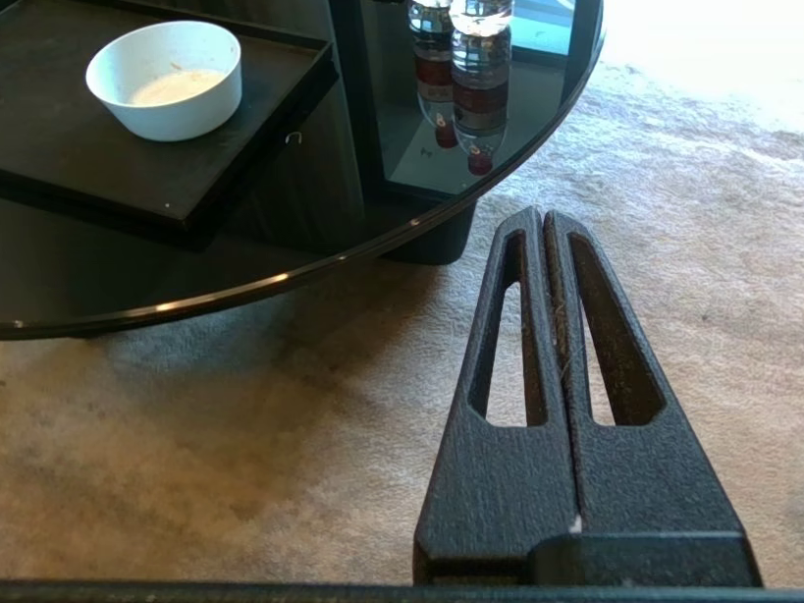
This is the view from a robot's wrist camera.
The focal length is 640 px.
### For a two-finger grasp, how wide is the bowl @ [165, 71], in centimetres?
Approx. 12 centimetres.

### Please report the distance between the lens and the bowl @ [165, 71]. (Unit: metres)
Approx. 0.57 metres.

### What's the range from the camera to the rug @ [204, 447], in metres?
Approx. 0.80 metres.

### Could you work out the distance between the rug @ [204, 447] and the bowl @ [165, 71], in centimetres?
Approx. 48 centimetres.

